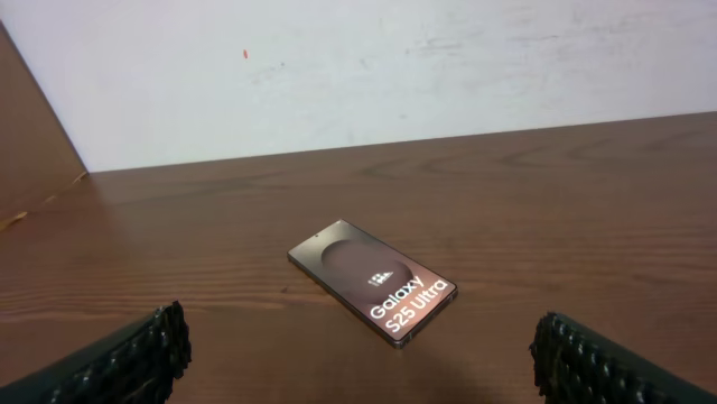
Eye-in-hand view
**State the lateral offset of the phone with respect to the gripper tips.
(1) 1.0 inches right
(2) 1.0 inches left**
1

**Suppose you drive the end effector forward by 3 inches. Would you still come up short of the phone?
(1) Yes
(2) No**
1

